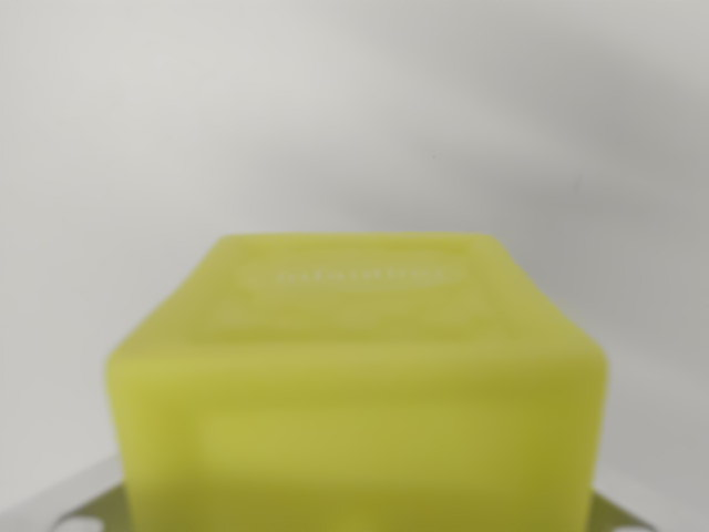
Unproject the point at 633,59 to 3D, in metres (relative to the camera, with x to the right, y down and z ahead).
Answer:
(0.128, -0.099, 0.268)

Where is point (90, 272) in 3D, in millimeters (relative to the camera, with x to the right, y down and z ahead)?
(-145, 2, 300)

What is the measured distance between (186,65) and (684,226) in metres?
0.26

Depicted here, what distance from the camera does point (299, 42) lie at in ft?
0.88

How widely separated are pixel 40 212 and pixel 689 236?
33.5 cm

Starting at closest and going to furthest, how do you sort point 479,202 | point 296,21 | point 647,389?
1. point 296,21
2. point 479,202
3. point 647,389

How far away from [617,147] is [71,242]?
0.926 feet

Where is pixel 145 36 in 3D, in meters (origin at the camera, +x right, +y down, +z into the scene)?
(-0.103, -0.110, 0.269)

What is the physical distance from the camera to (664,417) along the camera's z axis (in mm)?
319

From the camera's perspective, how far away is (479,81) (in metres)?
0.27

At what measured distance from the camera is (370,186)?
0.28m

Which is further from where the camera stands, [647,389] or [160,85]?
[647,389]

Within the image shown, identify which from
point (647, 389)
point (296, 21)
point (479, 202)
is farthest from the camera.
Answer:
point (647, 389)

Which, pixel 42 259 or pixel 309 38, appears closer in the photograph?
pixel 309 38

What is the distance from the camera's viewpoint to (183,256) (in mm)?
296

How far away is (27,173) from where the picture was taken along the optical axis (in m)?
0.29

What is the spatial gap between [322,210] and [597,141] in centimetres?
14.0

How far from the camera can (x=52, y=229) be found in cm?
29.4

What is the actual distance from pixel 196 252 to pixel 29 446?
6.22 inches

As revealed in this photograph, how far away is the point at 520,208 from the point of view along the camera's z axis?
28.7 centimetres

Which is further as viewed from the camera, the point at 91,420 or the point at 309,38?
the point at 91,420

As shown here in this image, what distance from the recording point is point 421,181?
0.931 feet

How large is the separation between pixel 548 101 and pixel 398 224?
9.4 cm
